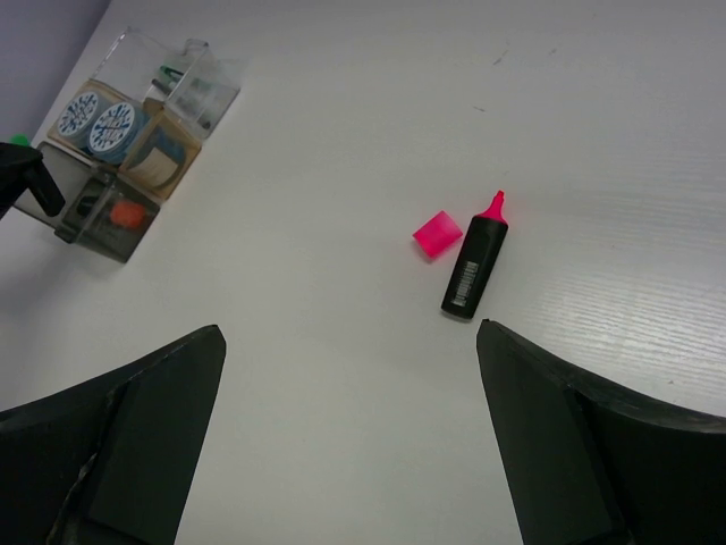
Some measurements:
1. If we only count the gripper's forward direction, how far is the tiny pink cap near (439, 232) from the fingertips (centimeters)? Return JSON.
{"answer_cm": 16.0}
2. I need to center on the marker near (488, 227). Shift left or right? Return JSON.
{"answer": "right"}
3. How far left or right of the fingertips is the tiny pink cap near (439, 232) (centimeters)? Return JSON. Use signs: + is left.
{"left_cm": -6.2}
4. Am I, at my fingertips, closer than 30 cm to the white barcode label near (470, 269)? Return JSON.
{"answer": true}
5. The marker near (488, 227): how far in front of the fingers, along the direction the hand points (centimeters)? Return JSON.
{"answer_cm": 15.0}
